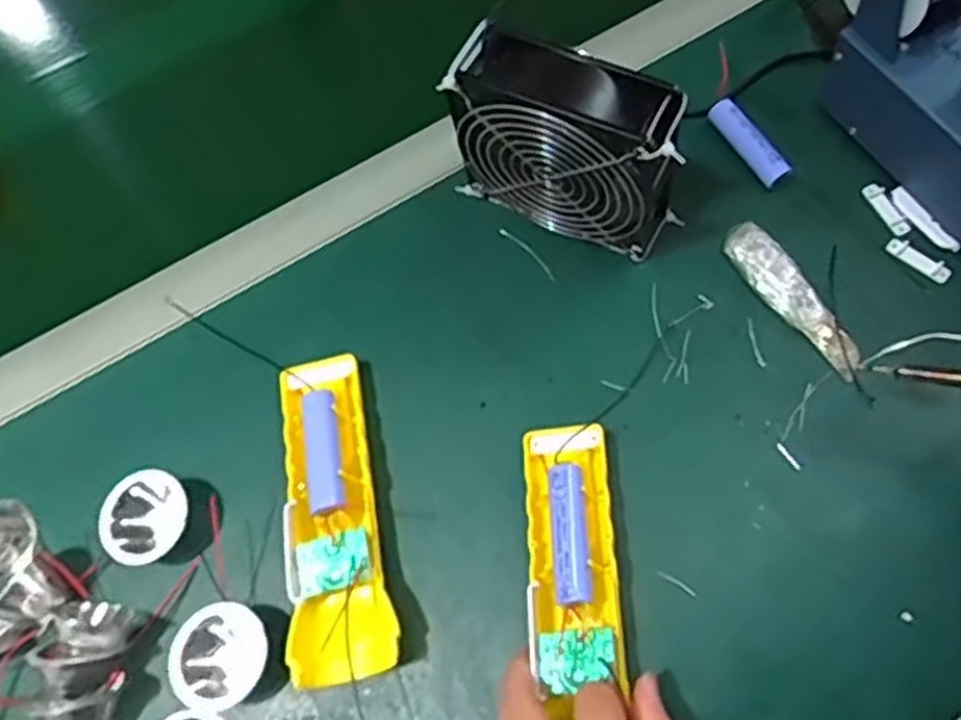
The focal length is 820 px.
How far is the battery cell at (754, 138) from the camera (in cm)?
52.6
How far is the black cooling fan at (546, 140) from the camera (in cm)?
46.3
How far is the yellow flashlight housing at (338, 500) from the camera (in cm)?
43.1
